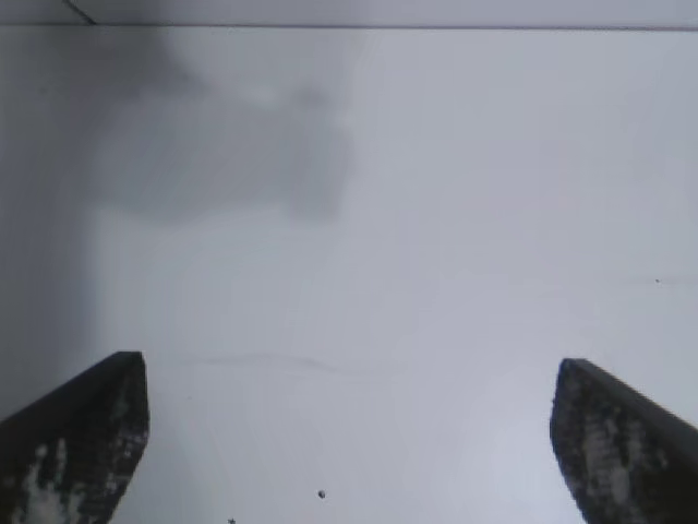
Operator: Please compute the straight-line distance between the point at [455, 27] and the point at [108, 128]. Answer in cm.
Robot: 18.6 cm
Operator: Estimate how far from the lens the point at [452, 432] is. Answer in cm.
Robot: 28.5 cm
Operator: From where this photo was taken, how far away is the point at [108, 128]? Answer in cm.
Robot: 29.0 cm
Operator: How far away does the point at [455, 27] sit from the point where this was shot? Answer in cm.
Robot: 29.1 cm
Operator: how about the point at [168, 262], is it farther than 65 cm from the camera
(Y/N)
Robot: N
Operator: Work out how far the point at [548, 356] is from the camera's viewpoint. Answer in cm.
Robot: 28.6 cm
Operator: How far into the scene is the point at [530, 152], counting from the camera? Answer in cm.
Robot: 28.9 cm
